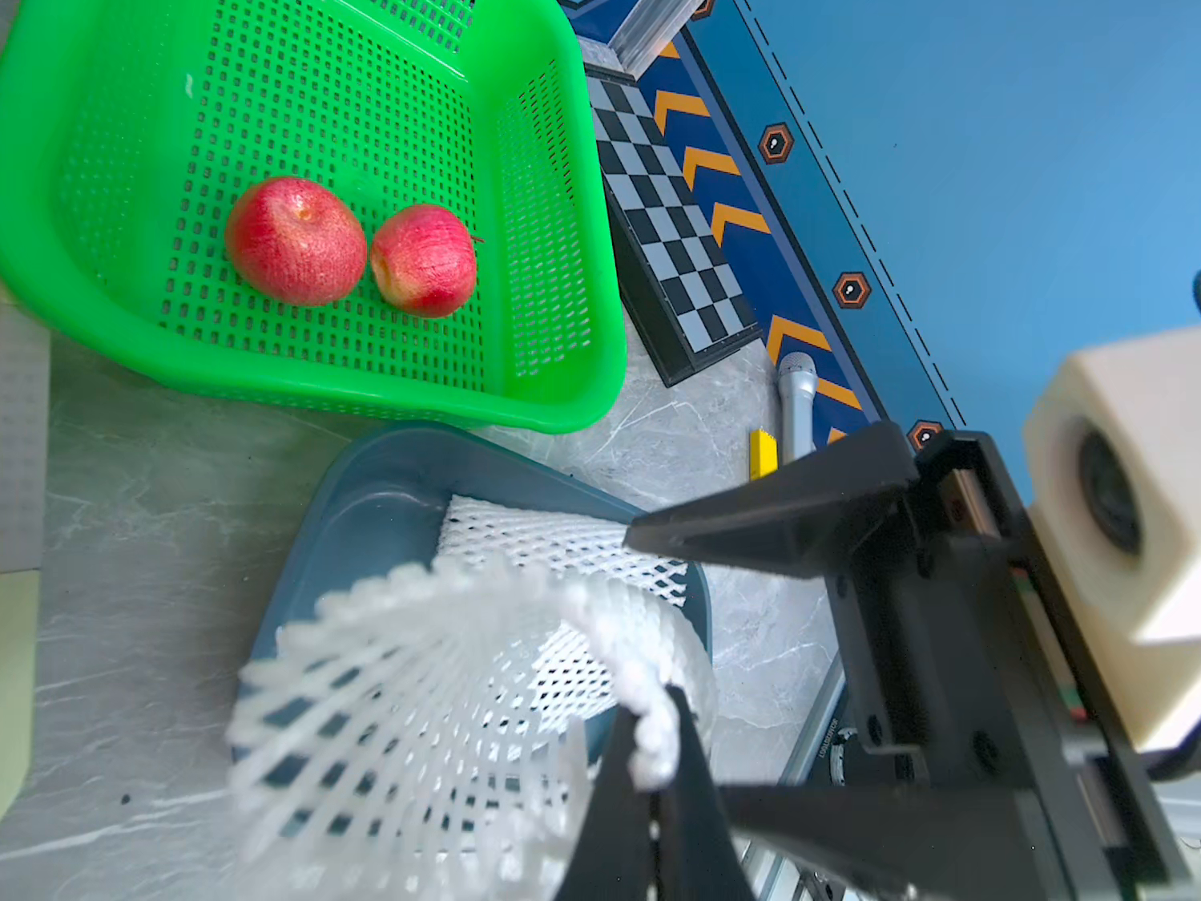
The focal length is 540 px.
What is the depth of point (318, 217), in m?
0.271
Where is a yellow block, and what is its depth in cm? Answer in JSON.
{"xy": [761, 445], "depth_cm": 57.5}
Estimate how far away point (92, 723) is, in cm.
20.4
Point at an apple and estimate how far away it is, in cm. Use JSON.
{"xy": [296, 248], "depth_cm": 26.3}
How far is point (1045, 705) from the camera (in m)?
0.117
